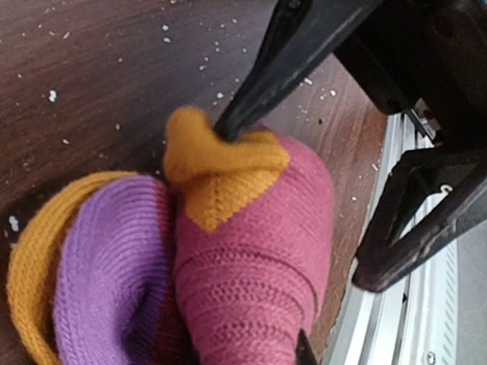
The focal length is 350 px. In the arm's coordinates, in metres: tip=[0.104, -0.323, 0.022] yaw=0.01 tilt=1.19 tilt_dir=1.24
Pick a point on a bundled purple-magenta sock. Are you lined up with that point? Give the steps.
Bundled purple-magenta sock: at (123, 340)
Where the gripper would land if lowered straight down: (250, 344)
Offset right in the picture ≈ -0.036 m
Offset up in the picture ≈ -0.004 m
Picture right, in the arm's axes = (cos(yaw), sin(yaw)) = (cos(0.01), sin(0.01)) = (1.000, 0.010)
Picture up, in the arm's axes = (-sin(yaw), cos(yaw)) = (-0.010, 1.000)
Move = offset right × picture right + offset up × picture up = -0.036 × (1.000, 0.010) + (-0.004) × (-0.010, 1.000) = (-0.036, -0.004) m
Target = tip + move = (0.104, -0.323) + (-0.036, -0.004) = (0.068, -0.327) m
Distance to move = √((-0.036)² + (-0.004)²) = 0.036 m
Lined up (within 0.02 m)? 0.036 ≥ 0.02, so no
